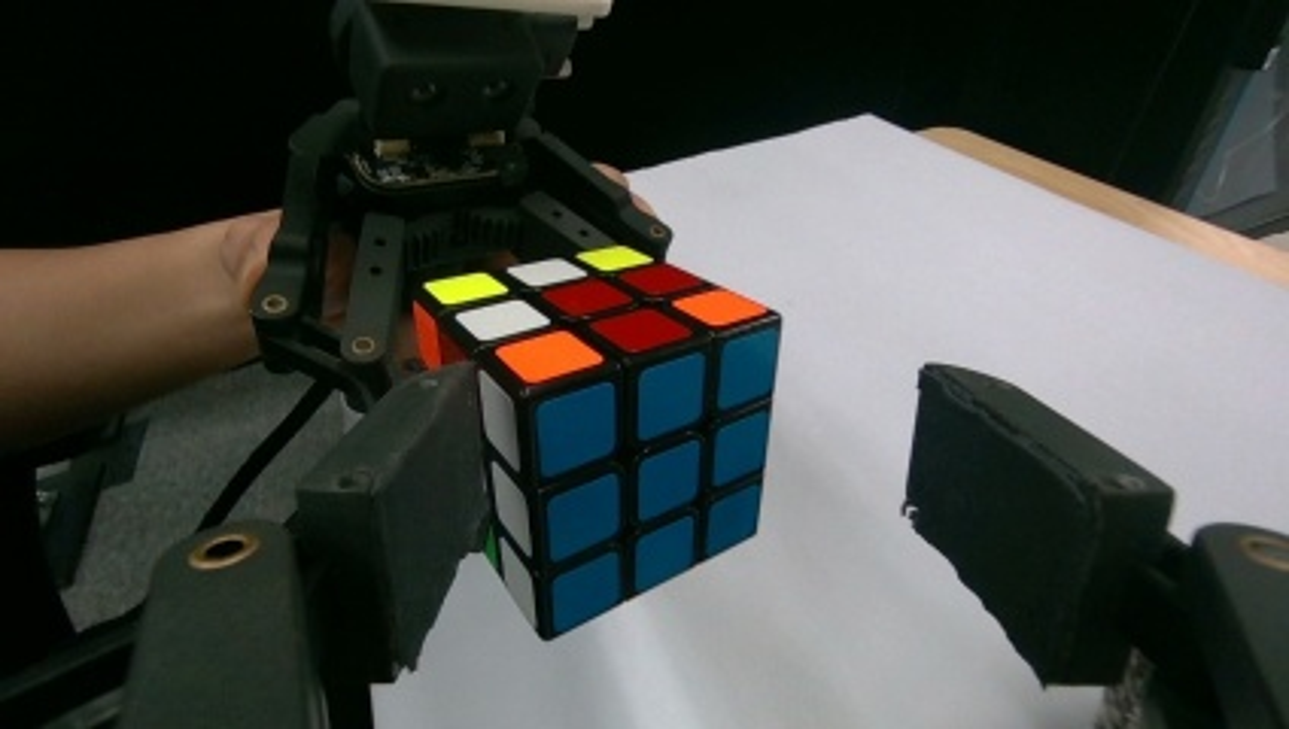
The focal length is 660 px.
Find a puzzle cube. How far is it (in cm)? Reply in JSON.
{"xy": [624, 353], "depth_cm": 11.7}
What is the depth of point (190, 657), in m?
0.048
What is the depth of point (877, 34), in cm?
135.5
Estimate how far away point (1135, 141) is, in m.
1.282
